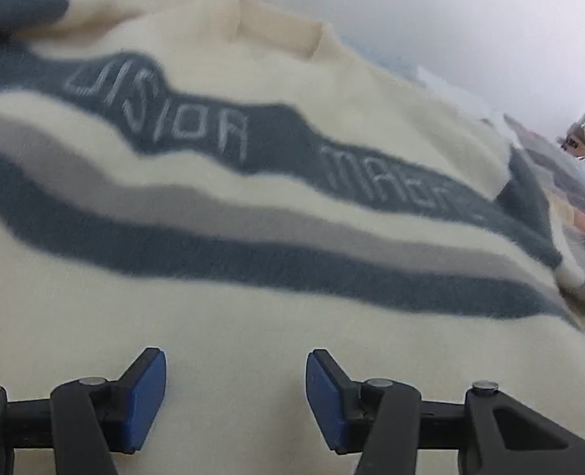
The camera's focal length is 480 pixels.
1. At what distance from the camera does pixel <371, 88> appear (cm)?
44.7
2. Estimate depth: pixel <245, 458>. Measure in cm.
14.9
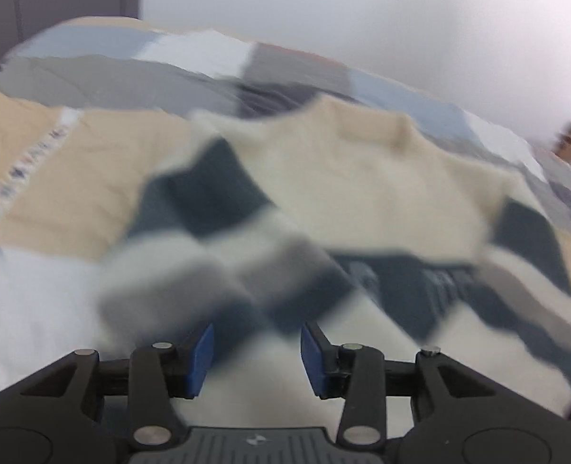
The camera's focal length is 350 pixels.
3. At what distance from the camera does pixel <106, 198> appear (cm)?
29.7
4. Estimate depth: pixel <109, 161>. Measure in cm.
33.2
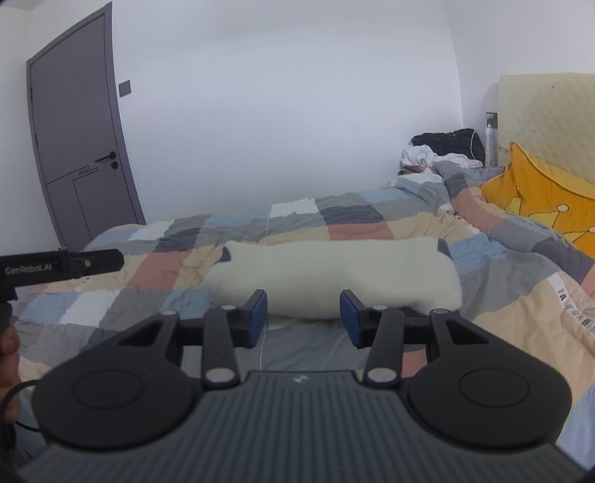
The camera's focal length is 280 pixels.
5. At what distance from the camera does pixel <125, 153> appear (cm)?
135.1
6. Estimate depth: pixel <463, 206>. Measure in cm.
68.3
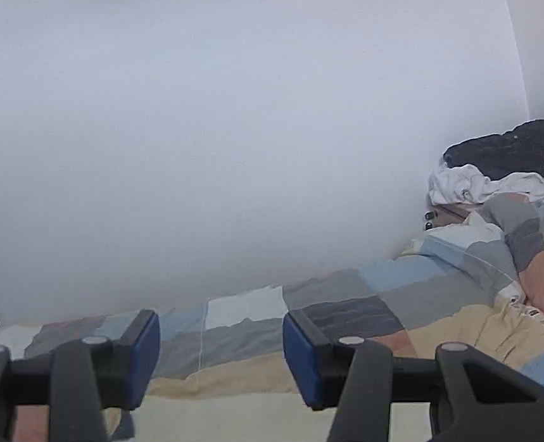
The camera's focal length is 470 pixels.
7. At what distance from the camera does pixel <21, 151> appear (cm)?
135.3
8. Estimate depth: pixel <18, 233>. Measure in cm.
140.7
